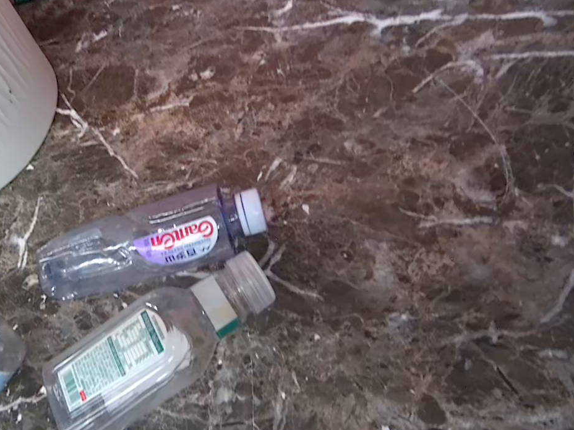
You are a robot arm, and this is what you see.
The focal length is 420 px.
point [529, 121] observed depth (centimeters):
37
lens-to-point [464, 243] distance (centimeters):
33
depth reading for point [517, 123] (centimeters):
37
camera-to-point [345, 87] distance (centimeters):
40
